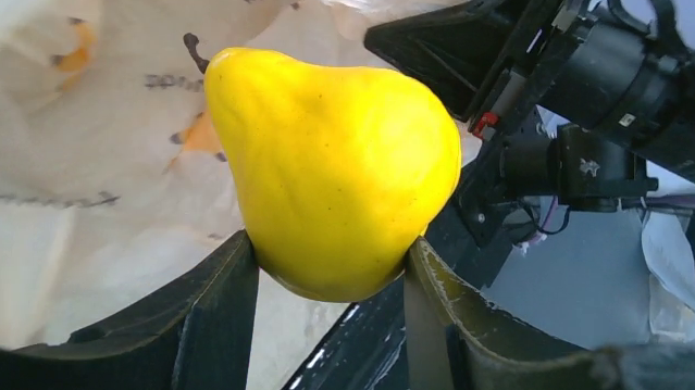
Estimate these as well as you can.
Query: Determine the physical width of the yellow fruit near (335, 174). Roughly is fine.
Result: 6 centimetres
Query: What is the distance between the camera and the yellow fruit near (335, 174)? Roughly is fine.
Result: 11 centimetres
